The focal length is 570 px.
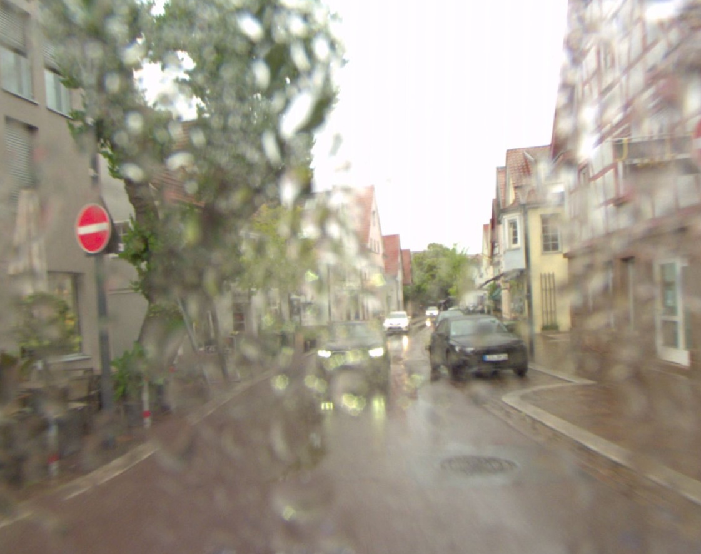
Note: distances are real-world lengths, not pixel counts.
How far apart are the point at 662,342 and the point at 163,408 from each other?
1009cm

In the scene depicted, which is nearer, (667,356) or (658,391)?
(658,391)

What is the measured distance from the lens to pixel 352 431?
8.29 metres

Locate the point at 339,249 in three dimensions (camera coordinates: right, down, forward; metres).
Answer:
(-1.15, -2.16, 46.66)

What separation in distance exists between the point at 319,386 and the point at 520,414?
560 cm

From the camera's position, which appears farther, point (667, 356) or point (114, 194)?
point (114, 194)

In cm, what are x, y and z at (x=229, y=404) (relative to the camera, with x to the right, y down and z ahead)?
(-243, 252, 1086)

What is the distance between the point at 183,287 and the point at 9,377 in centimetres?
820

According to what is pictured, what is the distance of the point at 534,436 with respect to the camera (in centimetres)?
789

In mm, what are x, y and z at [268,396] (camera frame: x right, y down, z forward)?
(-1831, 2597, 12077)

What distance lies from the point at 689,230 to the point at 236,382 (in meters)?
10.4

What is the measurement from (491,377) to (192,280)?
767 centimetres

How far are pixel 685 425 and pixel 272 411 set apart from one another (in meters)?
7.98

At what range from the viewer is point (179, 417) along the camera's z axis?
31.2ft

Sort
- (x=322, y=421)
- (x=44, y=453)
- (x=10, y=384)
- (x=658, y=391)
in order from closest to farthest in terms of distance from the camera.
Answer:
(x=10, y=384) → (x=44, y=453) → (x=322, y=421) → (x=658, y=391)

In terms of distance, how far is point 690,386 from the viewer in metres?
10.6

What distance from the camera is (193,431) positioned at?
8423 millimetres

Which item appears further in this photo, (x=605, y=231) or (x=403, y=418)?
(x=605, y=231)

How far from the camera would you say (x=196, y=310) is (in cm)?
1281

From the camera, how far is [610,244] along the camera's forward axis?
1490 centimetres

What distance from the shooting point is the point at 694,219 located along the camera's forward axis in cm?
1063

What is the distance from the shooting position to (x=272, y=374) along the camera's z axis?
16.4 meters

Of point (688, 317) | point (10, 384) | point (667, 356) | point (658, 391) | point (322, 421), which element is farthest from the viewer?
point (667, 356)
